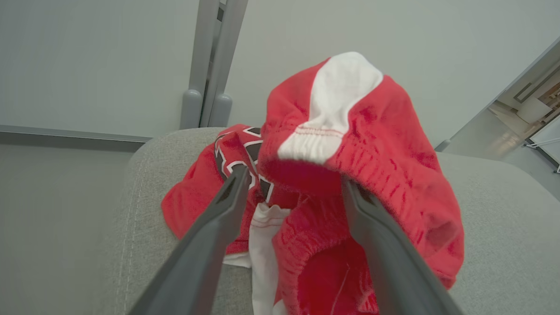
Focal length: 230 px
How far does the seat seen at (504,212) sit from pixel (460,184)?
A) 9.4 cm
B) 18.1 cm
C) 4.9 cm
A)
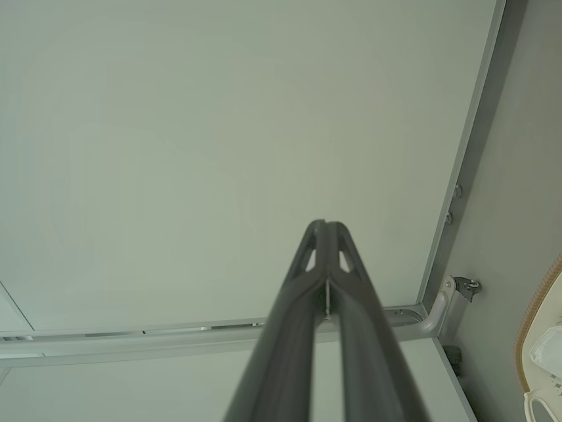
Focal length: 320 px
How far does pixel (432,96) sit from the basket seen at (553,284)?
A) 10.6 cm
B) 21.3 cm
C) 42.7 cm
C)
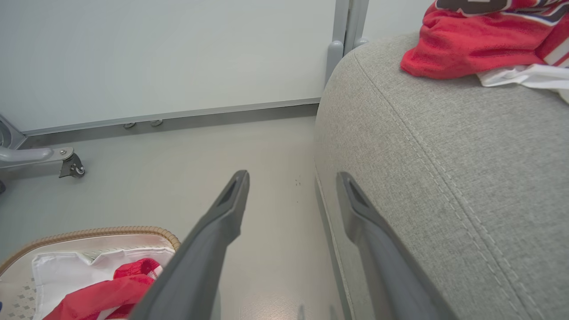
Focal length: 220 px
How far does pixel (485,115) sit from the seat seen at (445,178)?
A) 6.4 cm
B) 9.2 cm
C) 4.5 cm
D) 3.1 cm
A)
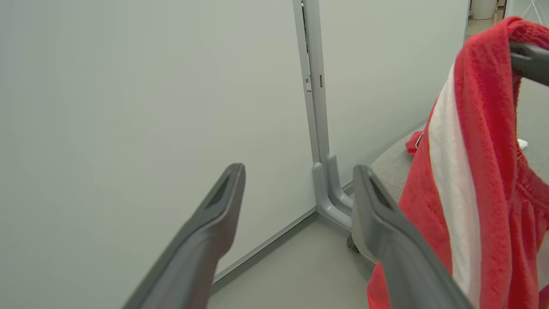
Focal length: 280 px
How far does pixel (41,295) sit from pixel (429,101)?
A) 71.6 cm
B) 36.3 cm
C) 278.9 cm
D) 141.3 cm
D)
